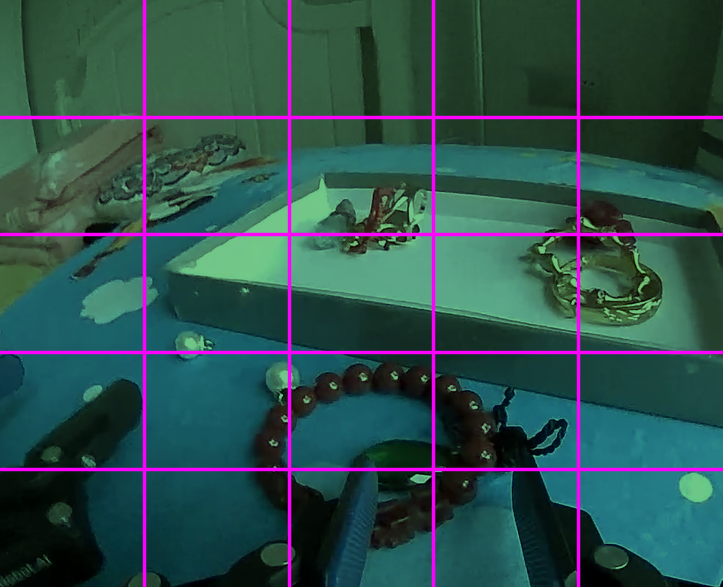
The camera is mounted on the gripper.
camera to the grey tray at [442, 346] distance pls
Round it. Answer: 17cm
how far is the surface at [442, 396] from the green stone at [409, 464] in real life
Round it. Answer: 3cm
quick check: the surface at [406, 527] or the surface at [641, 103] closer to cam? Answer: the surface at [406, 527]
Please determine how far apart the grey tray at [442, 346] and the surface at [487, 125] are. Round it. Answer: 92cm
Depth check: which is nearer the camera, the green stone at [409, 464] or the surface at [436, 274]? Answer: the green stone at [409, 464]
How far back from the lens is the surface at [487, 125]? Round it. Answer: 96cm
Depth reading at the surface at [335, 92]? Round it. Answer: 105cm
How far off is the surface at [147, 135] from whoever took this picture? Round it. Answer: 127cm
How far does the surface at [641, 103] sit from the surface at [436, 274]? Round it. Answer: 87cm
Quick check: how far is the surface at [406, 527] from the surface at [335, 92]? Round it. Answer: 110cm
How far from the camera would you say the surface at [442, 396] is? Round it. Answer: 16cm
